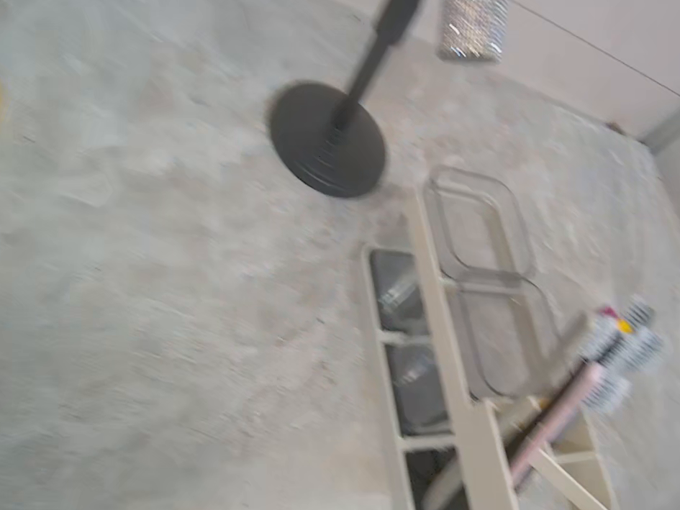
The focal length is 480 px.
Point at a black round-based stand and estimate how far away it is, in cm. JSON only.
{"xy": [334, 158], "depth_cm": 40.9}
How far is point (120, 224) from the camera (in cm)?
31.1
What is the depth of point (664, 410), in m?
0.522
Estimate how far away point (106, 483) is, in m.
0.253
